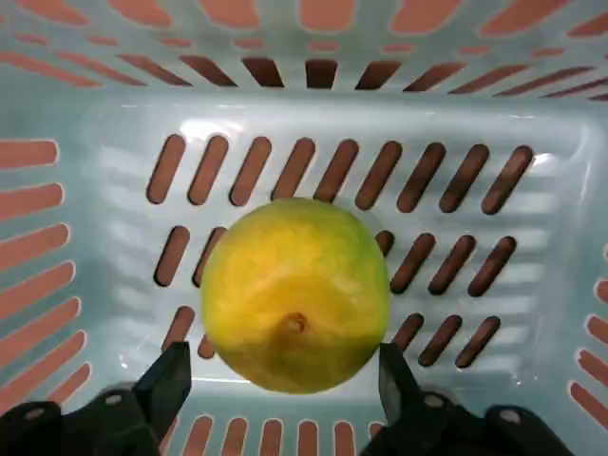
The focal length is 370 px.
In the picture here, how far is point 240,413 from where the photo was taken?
0.207 meters

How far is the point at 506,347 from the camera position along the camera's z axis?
213 mm

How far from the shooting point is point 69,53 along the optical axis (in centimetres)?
11.0

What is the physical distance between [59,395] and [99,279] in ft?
0.191

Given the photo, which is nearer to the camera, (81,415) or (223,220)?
(81,415)

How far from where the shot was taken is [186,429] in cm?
19.7

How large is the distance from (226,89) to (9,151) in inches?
3.51

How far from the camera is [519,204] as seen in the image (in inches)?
7.47

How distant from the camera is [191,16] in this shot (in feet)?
0.264

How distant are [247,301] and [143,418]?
0.049m

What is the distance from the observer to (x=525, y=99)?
0.159 metres

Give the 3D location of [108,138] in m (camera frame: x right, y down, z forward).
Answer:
(-0.097, -0.047, 0.181)

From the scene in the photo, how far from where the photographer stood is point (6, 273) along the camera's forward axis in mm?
146

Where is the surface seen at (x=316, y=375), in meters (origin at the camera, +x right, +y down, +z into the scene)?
(0.004, 0.053, 0.138)

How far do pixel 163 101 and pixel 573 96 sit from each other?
18.0 cm

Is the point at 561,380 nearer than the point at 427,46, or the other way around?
the point at 427,46

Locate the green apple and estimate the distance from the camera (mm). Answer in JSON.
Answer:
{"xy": [294, 294], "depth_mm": 128}

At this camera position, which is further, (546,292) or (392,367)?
(546,292)
